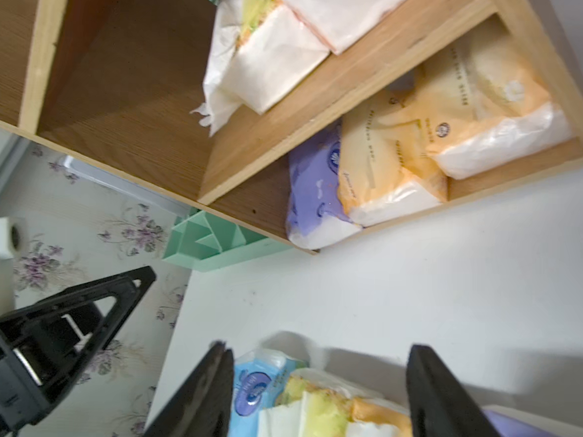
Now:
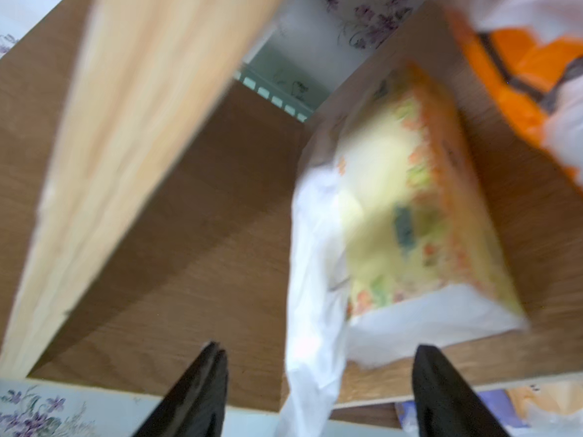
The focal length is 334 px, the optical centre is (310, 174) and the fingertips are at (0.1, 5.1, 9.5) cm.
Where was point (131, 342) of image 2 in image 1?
[99, 136]
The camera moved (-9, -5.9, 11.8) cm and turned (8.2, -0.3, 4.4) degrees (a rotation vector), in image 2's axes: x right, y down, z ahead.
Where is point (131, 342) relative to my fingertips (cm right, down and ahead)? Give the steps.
Match in image 1: (99, 136)
Lens distortion: small, but non-square pixels can throw off triangulation
Depth ≈ 18.0 cm
Right of the camera ≈ -9.7 cm
Down from the camera ≈ 8.5 cm
Offset = (right, down, depth) - fingertips = (-9.7, 8.5, 18.0) - (0.1, 5.1, 9.5) = (-9.8, 3.4, 8.5) cm
Between the fingers? no
